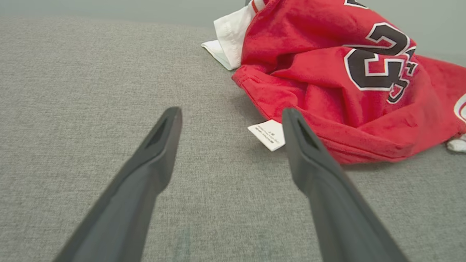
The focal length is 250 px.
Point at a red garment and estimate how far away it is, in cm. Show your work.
Pixel: (379, 96)
Edges: (250, 23), (447, 139)
Size in the image = √((447 - 250)² + (139 - 23)²) = 229 px
True size ≈ 21.9 cm
Depth = focal length × true size / size in the image = 250 × 21.9 / 229 = 23.9 cm
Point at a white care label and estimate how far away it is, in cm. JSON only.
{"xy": [268, 131], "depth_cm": 19.2}
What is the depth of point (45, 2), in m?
0.625
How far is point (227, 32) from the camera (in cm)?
27.9
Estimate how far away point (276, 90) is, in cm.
22.0
